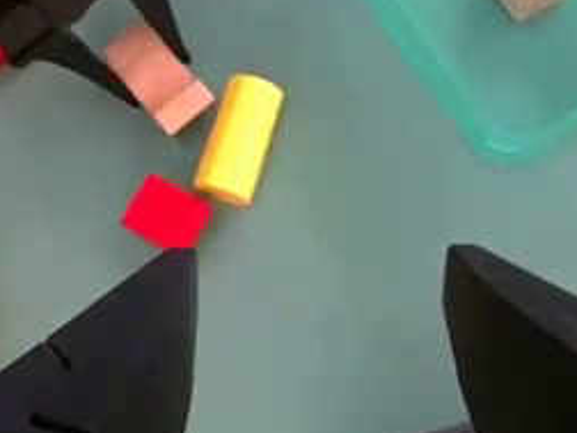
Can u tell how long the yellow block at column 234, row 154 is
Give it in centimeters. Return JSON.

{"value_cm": 6.4}

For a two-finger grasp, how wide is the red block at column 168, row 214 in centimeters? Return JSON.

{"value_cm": 3.9}

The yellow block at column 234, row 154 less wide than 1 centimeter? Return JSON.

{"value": false}

